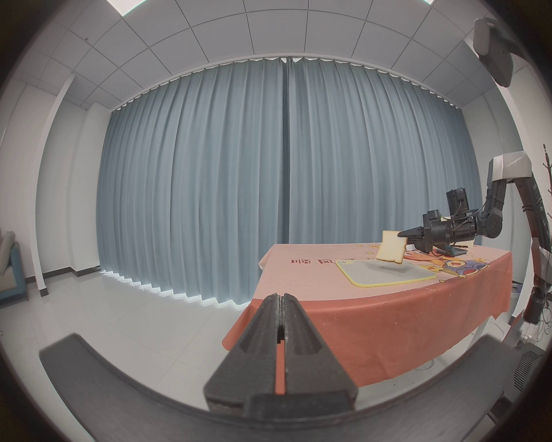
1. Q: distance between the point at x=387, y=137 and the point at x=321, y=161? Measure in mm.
811 mm.
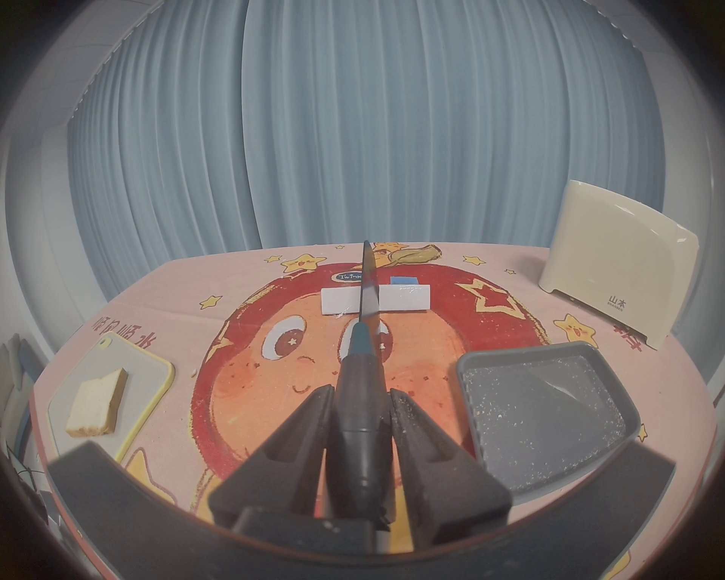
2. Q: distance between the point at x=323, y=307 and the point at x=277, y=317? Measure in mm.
56 mm.
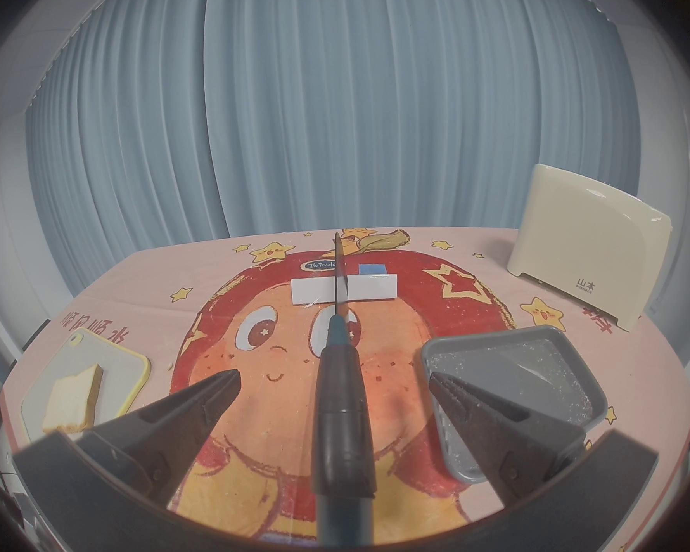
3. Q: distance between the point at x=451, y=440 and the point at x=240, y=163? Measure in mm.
1061 mm.
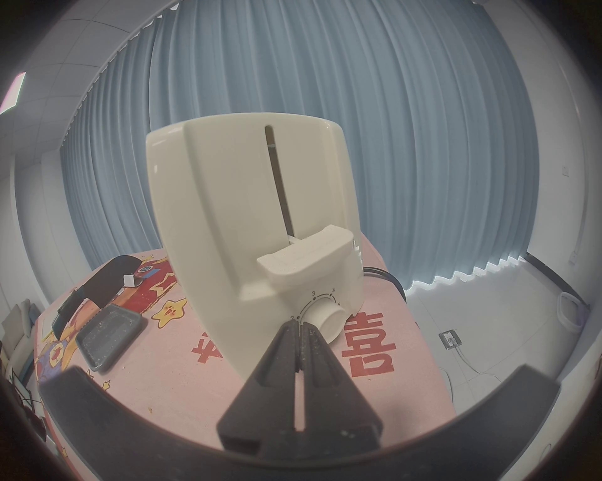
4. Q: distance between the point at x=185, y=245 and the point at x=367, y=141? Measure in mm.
944 mm.
